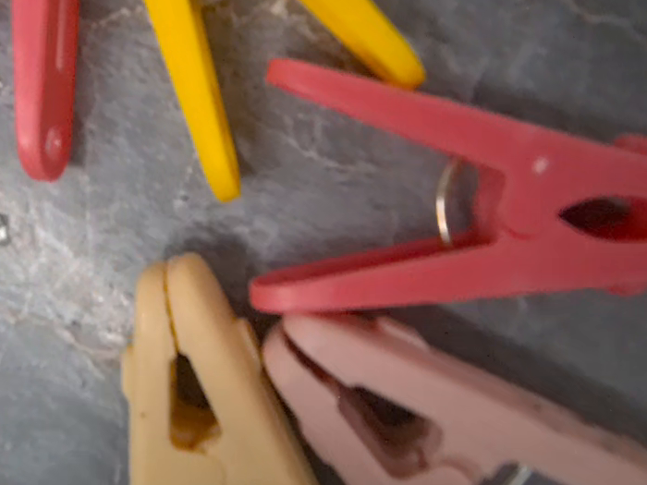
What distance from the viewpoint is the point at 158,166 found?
87 mm

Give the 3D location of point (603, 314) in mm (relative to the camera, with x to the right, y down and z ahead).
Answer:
(33, 8, 94)

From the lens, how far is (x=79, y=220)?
0.288 feet

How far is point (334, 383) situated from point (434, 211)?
25mm

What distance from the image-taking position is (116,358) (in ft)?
0.30

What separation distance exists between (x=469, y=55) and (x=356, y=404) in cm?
4.4

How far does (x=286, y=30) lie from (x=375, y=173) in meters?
0.02

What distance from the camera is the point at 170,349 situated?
3.16 inches

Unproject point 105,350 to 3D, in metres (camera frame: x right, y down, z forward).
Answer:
(-0.033, 0.016, 0.091)

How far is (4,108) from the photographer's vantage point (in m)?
0.08

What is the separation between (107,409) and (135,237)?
26 mm

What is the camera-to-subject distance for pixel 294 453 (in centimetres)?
8.5

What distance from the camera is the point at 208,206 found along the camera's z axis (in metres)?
0.09

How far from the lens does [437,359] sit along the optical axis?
8.3 cm

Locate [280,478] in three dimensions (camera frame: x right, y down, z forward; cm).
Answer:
(-0.6, 2.8, 8.3)

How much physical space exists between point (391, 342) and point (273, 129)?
30 millimetres

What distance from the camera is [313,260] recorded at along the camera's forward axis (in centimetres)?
9.1

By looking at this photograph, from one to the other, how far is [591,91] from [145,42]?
0.06 m
